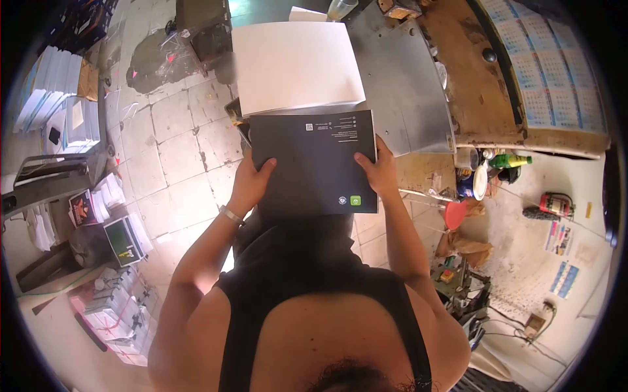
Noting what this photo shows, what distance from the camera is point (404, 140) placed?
22.00 inches

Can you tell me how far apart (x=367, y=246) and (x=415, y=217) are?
0.518 m

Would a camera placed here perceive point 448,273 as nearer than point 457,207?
Yes

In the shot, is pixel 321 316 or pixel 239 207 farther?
pixel 239 207

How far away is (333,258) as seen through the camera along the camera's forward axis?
485 millimetres

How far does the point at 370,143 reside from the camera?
439mm

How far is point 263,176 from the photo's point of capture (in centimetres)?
40.3

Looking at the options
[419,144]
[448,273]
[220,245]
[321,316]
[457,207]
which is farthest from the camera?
[457,207]

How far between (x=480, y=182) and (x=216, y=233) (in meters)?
0.686

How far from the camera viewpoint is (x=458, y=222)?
1210mm

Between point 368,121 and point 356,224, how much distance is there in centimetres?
110.0

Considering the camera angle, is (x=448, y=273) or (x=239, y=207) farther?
(x=448, y=273)

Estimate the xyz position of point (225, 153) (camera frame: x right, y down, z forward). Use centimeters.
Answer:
(-49.4, -25.9, 112.0)

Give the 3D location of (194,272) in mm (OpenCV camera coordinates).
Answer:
(-216, 144, 320)

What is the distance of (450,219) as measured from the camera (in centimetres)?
116.3

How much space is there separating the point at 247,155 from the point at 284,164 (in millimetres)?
87

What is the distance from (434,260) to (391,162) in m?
1.794

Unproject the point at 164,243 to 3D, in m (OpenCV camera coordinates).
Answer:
(-0.895, 0.292, 1.003)

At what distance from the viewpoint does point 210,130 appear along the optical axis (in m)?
1.061

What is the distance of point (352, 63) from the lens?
1.395 feet

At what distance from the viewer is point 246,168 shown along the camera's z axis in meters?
0.398

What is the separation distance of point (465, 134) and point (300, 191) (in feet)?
1.466

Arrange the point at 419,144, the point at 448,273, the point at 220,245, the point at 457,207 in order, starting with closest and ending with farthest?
the point at 220,245 → the point at 419,144 → the point at 448,273 → the point at 457,207
